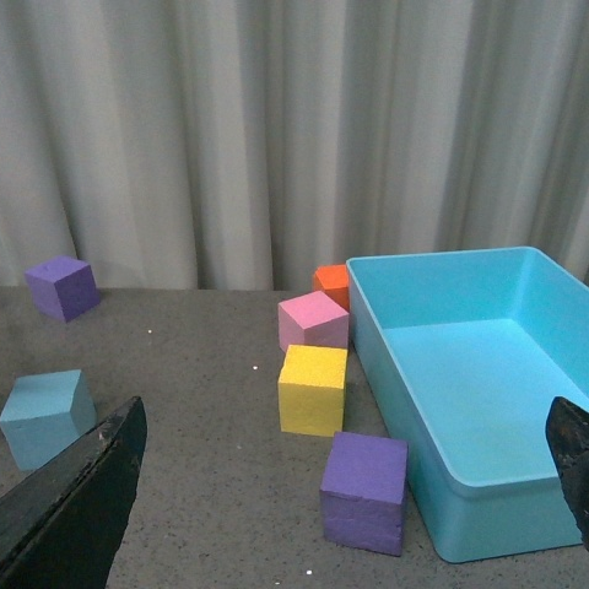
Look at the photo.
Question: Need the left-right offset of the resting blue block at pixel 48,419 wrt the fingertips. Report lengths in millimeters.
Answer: left: 216 mm

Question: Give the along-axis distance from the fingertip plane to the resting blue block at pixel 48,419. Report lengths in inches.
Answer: 8.9 in

